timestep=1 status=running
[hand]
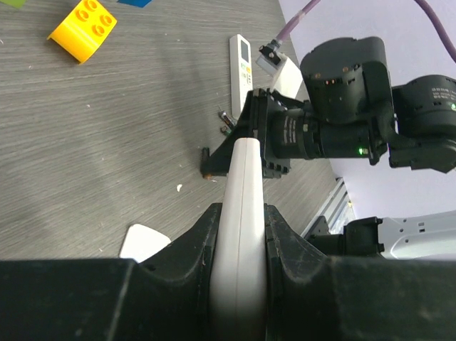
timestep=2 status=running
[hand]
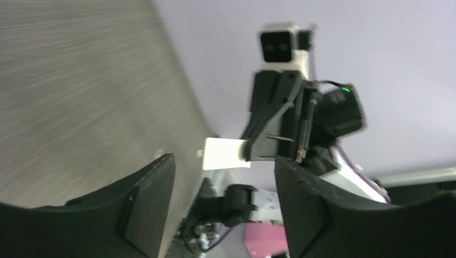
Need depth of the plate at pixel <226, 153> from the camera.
Around 0.186m
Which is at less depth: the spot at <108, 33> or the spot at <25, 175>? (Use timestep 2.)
The spot at <25, 175>
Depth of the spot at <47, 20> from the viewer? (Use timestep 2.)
Around 0.328m
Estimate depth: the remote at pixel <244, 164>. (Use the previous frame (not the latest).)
Around 0.153m
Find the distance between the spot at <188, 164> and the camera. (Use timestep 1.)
Around 0.392m
